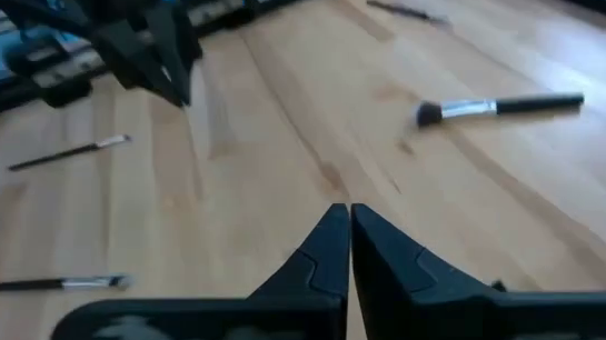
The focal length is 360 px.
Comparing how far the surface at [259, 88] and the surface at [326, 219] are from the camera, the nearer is the surface at [326, 219].
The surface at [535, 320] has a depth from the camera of 3.4 cm.
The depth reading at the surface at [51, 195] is 37.0 cm.
